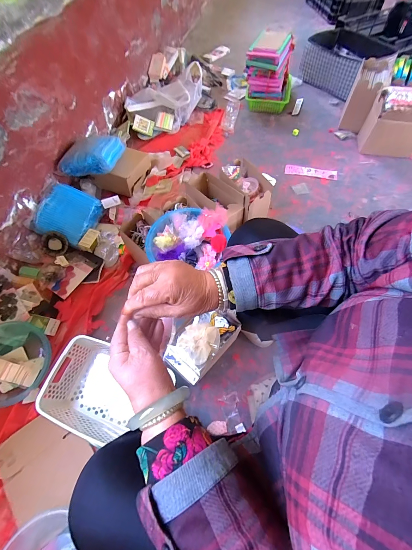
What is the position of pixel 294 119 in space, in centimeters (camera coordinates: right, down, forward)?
(50.3, -88.0, 139.0)

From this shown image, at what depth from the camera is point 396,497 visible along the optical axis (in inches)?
5.67

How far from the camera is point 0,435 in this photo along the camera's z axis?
0.665 metres

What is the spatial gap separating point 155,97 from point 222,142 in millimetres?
448

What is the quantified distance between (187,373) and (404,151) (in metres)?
1.476

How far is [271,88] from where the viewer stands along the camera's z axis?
1.335 m

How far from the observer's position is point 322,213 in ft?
3.452

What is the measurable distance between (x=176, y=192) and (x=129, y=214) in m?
0.226

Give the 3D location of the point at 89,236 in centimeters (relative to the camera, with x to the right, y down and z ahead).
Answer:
(-45.0, -14.9, 94.8)

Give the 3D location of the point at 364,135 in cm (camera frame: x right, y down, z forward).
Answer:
(78.8, -69.0, 121.7)

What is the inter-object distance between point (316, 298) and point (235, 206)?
2.073ft

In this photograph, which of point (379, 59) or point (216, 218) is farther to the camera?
point (379, 59)

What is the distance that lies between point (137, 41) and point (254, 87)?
758 millimetres

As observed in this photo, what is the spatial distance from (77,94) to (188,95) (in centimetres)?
56.2

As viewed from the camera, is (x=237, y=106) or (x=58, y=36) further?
(x=237, y=106)

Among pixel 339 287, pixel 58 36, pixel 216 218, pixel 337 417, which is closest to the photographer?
pixel 337 417

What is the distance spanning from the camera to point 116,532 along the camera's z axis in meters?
0.260

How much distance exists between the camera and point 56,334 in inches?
31.53

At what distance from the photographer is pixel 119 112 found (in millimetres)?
1363

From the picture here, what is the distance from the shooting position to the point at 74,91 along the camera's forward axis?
3.347 feet

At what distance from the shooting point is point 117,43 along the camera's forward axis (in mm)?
1246

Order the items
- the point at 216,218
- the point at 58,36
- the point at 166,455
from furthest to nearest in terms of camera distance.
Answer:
1. the point at 58,36
2. the point at 216,218
3. the point at 166,455

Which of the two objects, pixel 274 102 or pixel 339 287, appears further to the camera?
pixel 274 102
